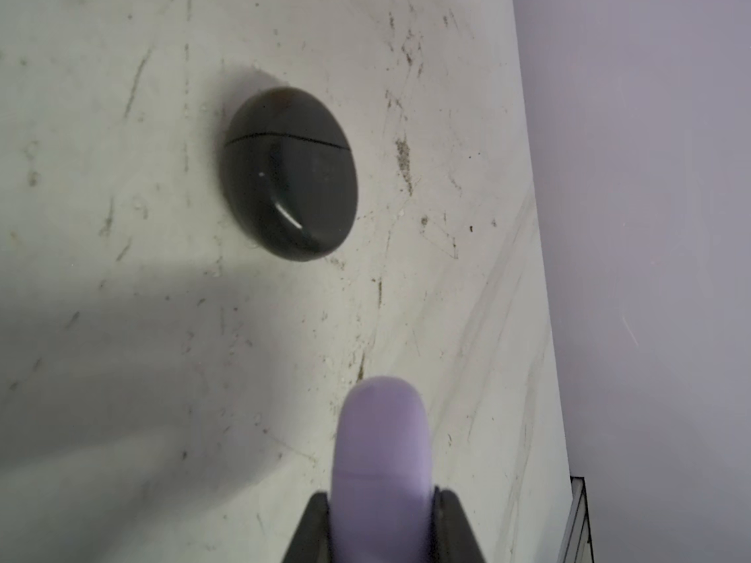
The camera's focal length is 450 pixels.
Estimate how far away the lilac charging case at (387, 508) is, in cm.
8.4
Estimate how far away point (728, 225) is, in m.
0.50
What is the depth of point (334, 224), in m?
0.14
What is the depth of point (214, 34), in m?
0.13
